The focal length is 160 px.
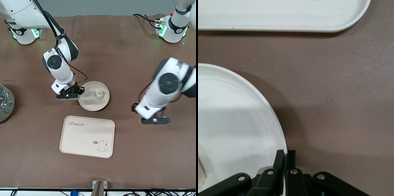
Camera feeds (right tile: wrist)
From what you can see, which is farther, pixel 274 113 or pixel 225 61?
pixel 225 61

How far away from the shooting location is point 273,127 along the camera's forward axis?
169mm

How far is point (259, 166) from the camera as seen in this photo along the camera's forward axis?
17.7 centimetres

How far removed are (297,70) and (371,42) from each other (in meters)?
0.076

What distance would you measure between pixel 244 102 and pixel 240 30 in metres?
0.074

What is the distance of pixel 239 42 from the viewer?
0.592 feet

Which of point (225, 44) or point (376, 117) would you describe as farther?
point (225, 44)

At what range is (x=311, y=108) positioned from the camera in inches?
6.63

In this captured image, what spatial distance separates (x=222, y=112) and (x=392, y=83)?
0.178m

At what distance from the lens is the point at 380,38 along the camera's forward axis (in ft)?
0.510

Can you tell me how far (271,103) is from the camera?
0.175 meters

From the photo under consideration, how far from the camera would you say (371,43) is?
0.157 metres

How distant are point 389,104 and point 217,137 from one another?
0.185m

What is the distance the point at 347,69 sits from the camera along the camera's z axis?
0.161 m

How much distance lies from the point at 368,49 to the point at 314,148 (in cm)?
11.2

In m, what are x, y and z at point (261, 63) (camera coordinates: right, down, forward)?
(-0.037, -0.037, 0.177)

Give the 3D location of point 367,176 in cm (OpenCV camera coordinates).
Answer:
(7.1, 7.8, 16.0)

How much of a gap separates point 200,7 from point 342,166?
0.757 feet

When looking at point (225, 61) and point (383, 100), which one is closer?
point (383, 100)

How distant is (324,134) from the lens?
0.167 m

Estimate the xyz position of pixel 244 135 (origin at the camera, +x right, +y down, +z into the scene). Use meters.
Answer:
(-0.056, 0.042, 0.179)
